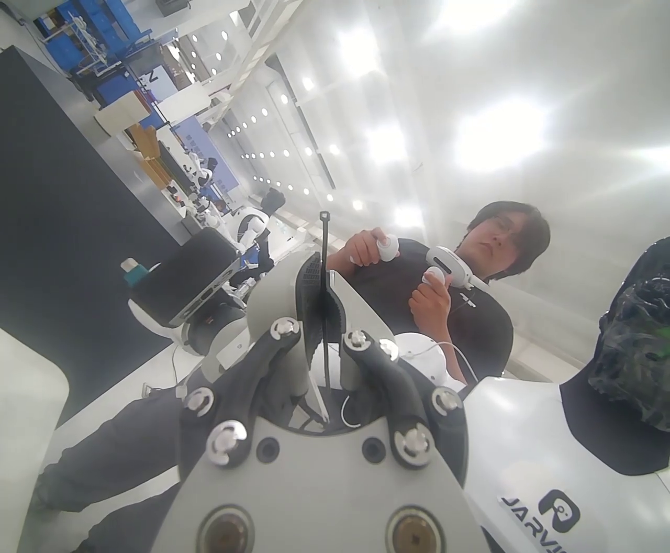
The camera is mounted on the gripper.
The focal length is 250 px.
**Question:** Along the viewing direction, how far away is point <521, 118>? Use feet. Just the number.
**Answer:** 9.8

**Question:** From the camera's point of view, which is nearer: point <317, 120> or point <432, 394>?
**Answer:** point <432, 394>

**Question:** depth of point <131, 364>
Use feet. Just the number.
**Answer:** 2.4

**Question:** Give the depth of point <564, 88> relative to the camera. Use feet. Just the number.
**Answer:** 8.1

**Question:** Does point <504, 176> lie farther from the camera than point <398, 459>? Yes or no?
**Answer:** yes

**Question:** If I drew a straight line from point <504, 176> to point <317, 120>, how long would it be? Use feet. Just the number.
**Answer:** 13.8

